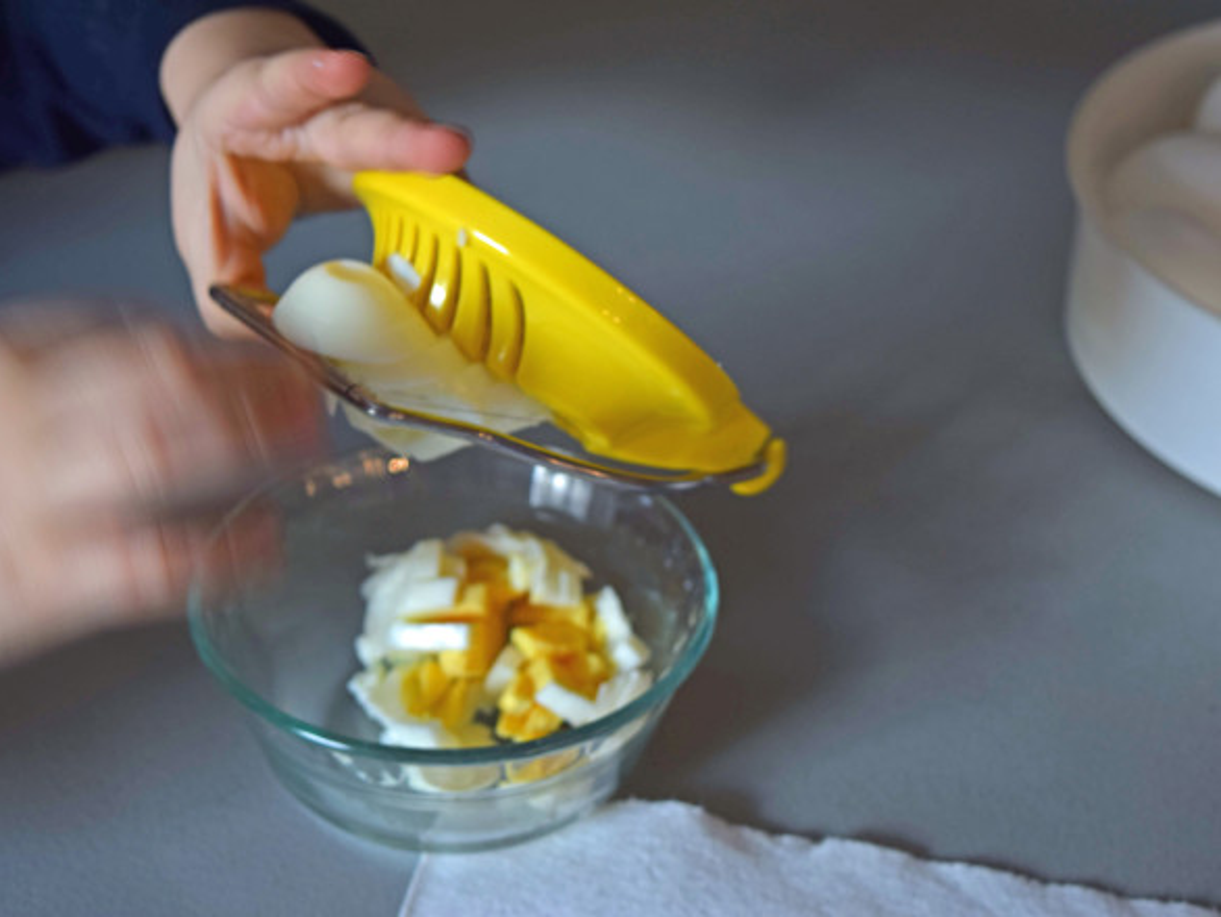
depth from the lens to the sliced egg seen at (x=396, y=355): 0.425 meters
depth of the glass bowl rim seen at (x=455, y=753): 0.435 meters
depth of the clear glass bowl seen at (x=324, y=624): 0.530 meters
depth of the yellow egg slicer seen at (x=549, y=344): 0.419 meters
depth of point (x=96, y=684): 0.518 meters
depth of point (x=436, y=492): 0.557 meters
